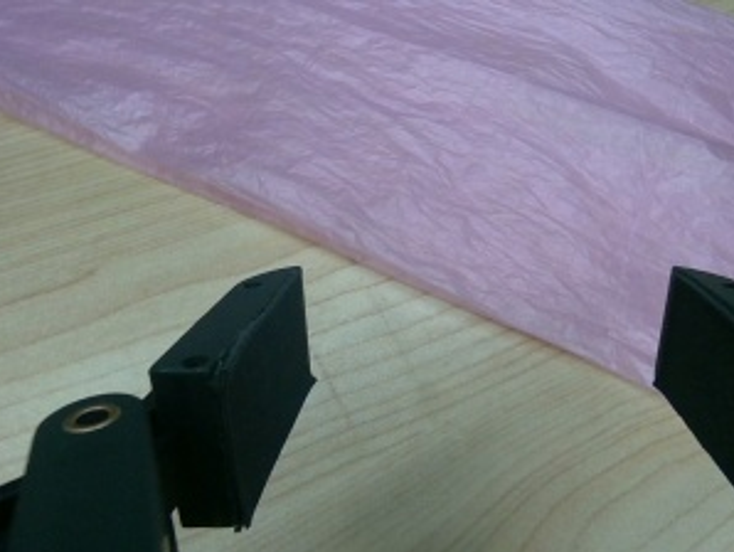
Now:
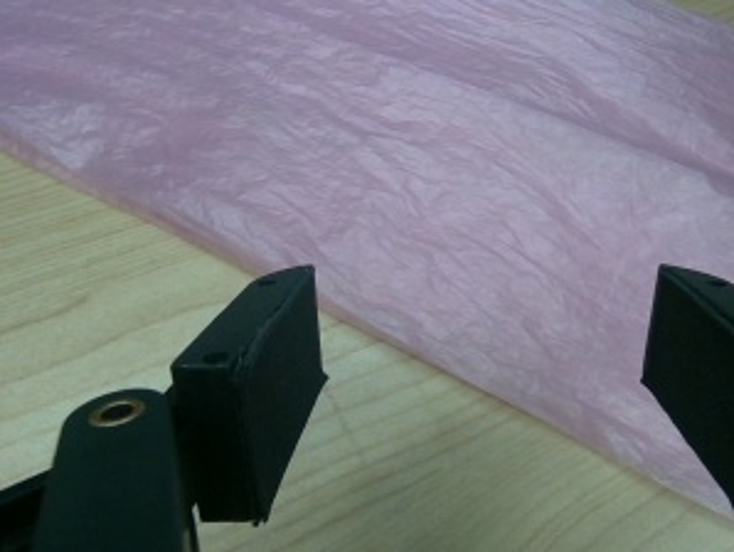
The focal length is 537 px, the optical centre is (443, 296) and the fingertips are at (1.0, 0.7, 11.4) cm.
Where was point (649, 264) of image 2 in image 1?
[661, 223]
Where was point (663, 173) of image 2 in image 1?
[667, 142]
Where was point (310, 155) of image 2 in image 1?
[348, 133]
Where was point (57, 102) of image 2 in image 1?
[109, 91]
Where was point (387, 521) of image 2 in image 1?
[371, 476]
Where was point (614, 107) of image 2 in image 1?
[617, 86]
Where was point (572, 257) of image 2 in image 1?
[592, 217]
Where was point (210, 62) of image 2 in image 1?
[252, 52]
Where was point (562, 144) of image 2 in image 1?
[575, 119]
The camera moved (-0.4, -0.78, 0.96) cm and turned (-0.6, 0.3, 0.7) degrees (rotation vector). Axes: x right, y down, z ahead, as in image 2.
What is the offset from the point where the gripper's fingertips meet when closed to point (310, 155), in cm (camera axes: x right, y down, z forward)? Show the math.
In image 1: (348, 133)
Lens distortion: too large to triangulate
Depth by eye ≈ 18.3 cm
Right of the camera = (x − centre x) × depth / focal length = (310 − 443) × 18.3 / 537 = -4.5 cm
Down from the camera = (y − centre y) × depth / focal length = (155 − 296) × 18.3 / 537 = -4.8 cm
From the fingertips = (right, down, depth) − fingertips = (-4.5, -4.8, 18.3) − (1.0, 0.7, 11.4) = (-5.5, -5.5, 6.9) cm
Between the fingers? no
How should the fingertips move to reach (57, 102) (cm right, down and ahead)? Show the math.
In image 1: (109, 91)
Lens distortion: too large to triangulate
Depth by eye ≈ 18.4 cm
Right of the camera ≈ -13.4 cm
Down from the camera ≈ -6.7 cm
From the fingertips = (right, down, depth) − fingertips = (-13.4, -6.7, 18.4) − (1.0, 0.7, 11.4) = (-14.4, -7.4, 7.0) cm
Between the fingers? no
